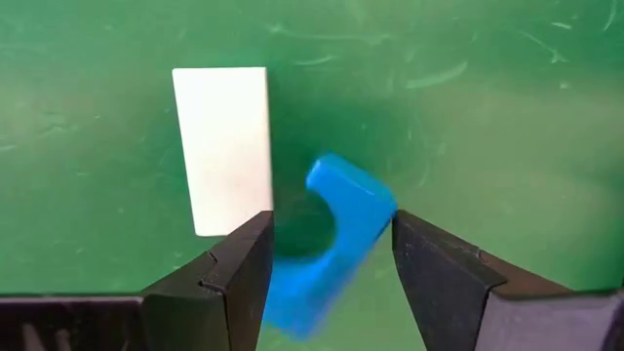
Tap the pale mint block @ (222,146) on its right side, camera view. Does the pale mint block @ (222,146) end up closer or farther, relative to the blue block @ (341,209)?
farther

If you push the pale mint block @ (222,146) sideways from its right side, as seen from the camera, does it move away from the gripper or toward the gripper?
away from the gripper

Rejecting the object shown lower in the frame, which of the pale mint block @ (222,146) or the blue block @ (341,209) would be chosen?
the pale mint block

